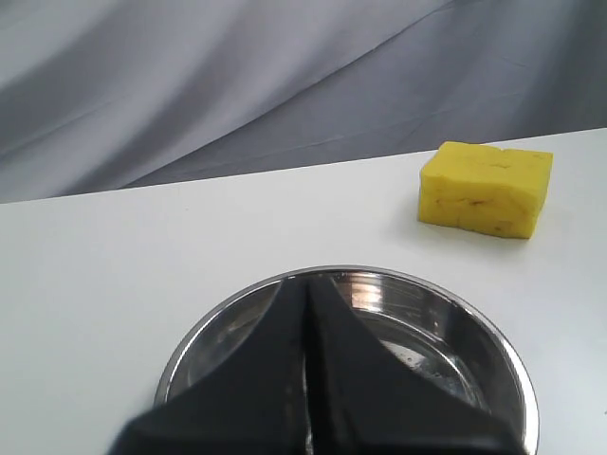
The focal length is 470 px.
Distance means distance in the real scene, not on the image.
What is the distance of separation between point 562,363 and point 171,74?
3.029ft

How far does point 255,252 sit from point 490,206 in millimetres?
251

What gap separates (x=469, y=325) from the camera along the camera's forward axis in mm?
327

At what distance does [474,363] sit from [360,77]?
0.885 meters

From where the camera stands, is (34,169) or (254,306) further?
(34,169)

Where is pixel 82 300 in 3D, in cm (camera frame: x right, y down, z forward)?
(-21.4, 9.2, 46.0)

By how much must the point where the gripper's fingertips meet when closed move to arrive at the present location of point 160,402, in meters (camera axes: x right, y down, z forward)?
(-0.092, 0.093, 0.182)

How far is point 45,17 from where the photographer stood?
0.945 m

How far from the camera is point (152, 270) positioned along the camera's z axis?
0.493 metres

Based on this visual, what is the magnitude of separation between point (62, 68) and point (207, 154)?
0.347 metres

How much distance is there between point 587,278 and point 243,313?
305mm

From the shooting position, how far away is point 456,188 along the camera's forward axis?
49.2 centimetres

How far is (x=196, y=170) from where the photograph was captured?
1.144m

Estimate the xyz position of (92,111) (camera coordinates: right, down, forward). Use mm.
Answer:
(-461, -210, 1036)

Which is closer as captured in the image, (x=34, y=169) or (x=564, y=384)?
(x=564, y=384)

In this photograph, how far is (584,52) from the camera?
1.111 metres

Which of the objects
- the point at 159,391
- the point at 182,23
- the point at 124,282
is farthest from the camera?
the point at 182,23

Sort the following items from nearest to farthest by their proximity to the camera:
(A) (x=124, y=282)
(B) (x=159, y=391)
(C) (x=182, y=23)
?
(B) (x=159, y=391), (A) (x=124, y=282), (C) (x=182, y=23)

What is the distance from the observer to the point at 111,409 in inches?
13.60

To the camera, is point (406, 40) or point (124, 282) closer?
point (124, 282)

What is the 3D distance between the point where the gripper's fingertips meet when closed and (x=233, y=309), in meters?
0.268

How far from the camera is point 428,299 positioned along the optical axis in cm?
35.5

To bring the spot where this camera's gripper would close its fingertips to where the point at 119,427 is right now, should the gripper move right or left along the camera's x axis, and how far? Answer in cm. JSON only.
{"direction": "left", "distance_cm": 13.0}

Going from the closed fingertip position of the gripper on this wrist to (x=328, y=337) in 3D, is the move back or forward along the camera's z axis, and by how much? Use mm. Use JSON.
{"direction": "back", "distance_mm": 35}

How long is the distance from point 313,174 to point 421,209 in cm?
18.4

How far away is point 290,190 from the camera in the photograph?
62.4 centimetres

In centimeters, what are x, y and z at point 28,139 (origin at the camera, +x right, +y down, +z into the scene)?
(-60.6, -14.8, 104.9)
